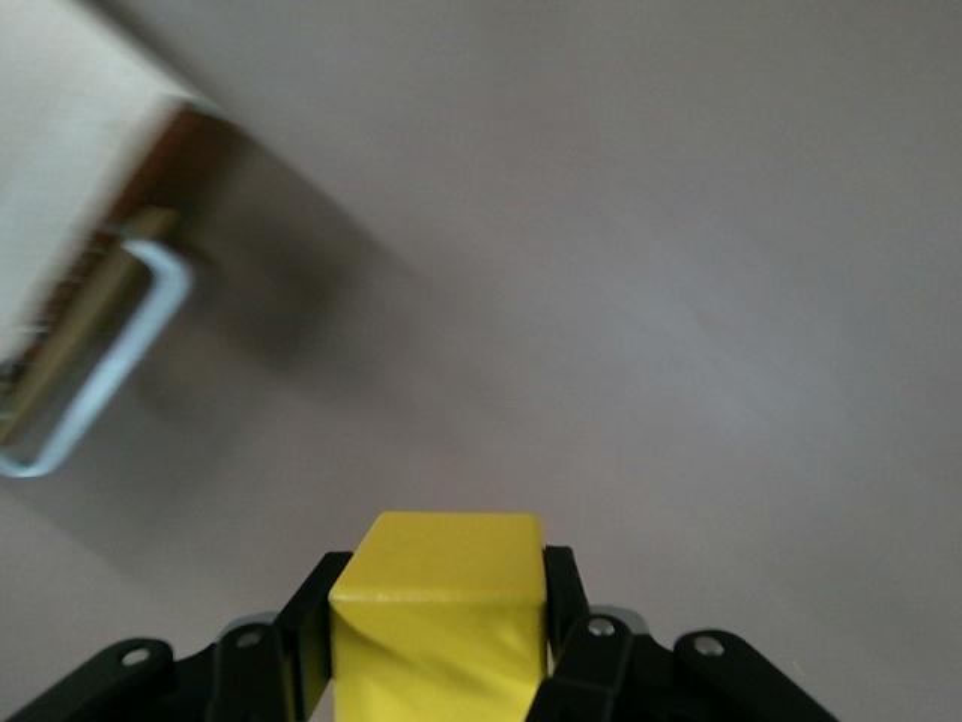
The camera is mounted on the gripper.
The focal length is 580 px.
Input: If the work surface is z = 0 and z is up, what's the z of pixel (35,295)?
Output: Relative to the work surface, the height of pixel (35,295) is 9.5 centimetres.
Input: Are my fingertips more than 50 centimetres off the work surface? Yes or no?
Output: no
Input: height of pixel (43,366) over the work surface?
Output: Pixel (43,366) is 9.9 centimetres above the work surface.
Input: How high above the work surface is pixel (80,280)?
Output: Measured up from the work surface, pixel (80,280) is at 9.4 centimetres.
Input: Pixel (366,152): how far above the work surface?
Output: Relative to the work surface, the height of pixel (366,152) is 0.0 centimetres.
